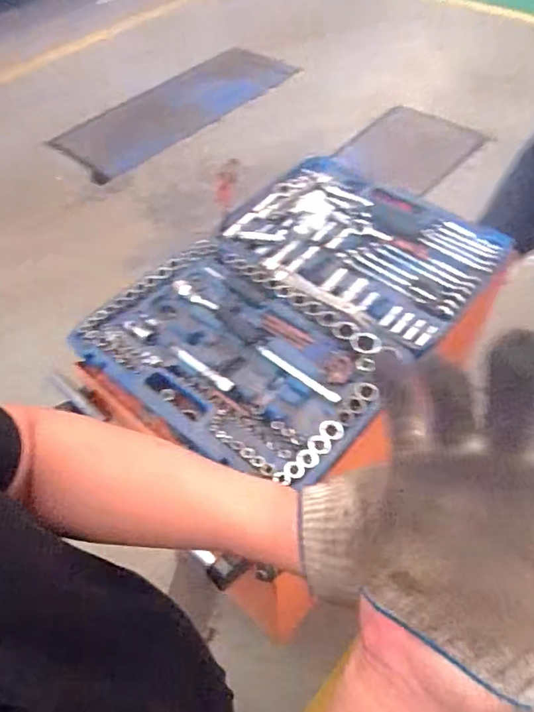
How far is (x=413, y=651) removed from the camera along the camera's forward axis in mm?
275

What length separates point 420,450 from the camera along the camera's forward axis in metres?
0.312

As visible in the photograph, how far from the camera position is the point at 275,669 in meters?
1.451

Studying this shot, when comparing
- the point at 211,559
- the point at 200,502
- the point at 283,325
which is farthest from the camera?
the point at 283,325

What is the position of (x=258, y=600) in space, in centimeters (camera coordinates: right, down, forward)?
(-2.6, 70.6, 152.5)

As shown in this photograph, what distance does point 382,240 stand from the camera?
3.304 feet

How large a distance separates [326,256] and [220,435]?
1.456 feet

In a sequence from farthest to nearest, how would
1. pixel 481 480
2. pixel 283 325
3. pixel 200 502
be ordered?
1. pixel 283 325
2. pixel 200 502
3. pixel 481 480

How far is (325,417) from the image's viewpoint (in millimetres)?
770

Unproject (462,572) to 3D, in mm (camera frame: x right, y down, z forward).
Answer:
(102, 113, 276)

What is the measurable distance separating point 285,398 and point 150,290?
1.051 ft

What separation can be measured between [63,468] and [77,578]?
8.7 centimetres

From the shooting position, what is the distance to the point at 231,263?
0.972 m

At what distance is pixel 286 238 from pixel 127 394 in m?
0.437

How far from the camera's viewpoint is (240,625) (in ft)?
4.972

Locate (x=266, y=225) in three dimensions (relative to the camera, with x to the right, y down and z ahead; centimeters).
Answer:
(-0.1, -26.2, 105.7)

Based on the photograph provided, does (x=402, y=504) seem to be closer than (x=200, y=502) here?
Yes

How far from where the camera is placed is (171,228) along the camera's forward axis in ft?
9.402

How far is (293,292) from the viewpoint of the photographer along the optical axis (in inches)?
36.15

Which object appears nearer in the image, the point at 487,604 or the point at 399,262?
the point at 487,604

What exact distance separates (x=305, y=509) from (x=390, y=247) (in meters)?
0.712

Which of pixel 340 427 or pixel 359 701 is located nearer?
pixel 359 701

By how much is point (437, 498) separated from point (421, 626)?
0.066m
